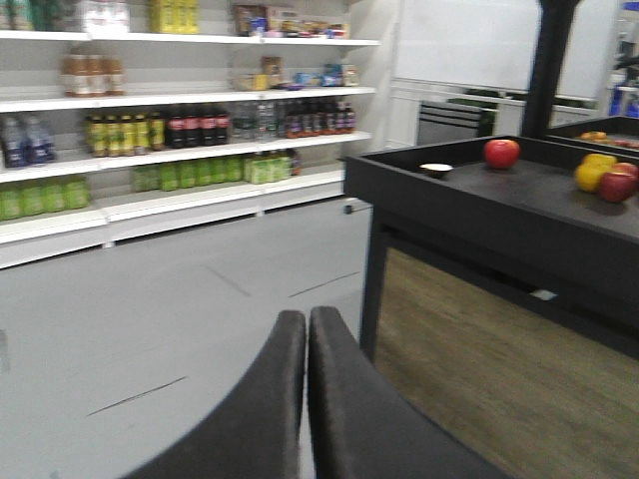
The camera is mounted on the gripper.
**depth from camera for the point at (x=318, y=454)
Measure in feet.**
Looking through the camera, the point at (x=318, y=454) is about 0.3 feet away.

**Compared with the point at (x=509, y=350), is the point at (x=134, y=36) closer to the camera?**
No

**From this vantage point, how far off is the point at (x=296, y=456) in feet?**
The z-distance from the camera to the point at (x=296, y=456) is 0.2 feet.

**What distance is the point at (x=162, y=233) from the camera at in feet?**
The image puts the point at (x=162, y=233) at a depth of 9.3 feet.

